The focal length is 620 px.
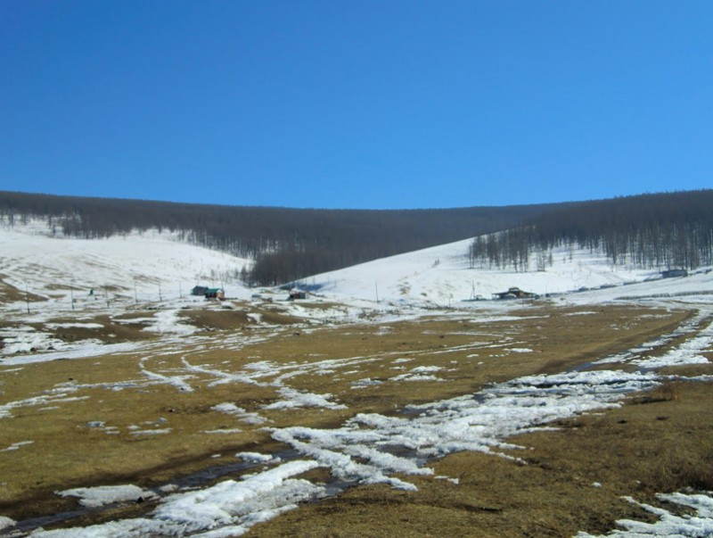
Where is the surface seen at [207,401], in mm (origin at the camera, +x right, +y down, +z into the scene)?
(-5852, 5170, 24359)

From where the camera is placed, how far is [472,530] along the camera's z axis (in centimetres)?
902

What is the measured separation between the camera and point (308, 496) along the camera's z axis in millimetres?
11219

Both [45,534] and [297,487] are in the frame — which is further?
[297,487]

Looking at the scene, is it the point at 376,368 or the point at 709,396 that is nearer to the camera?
the point at 709,396

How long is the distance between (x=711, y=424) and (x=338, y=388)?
14876 mm

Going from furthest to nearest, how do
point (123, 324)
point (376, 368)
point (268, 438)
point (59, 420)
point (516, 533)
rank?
point (123, 324) → point (376, 368) → point (59, 420) → point (268, 438) → point (516, 533)

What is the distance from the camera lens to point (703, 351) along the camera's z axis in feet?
109

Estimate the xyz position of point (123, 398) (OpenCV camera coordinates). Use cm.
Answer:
(-956, 530, 2548)

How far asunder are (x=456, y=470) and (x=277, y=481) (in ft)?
11.8

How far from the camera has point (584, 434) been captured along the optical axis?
50.3ft

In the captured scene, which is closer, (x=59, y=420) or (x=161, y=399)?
(x=59, y=420)

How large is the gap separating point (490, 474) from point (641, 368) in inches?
730

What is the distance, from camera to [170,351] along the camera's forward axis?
52.3 metres

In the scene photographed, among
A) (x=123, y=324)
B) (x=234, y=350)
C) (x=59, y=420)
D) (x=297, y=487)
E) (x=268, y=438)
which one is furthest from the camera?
(x=123, y=324)

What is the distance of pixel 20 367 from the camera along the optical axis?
42.3 m

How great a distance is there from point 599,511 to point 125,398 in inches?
810

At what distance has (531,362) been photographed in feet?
109

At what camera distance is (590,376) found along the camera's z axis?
82.3 ft

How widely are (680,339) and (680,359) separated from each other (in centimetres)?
1485

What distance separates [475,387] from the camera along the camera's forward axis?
2495 centimetres

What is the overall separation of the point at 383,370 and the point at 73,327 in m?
49.5

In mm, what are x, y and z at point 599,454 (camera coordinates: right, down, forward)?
(5184, 3957, 13266)
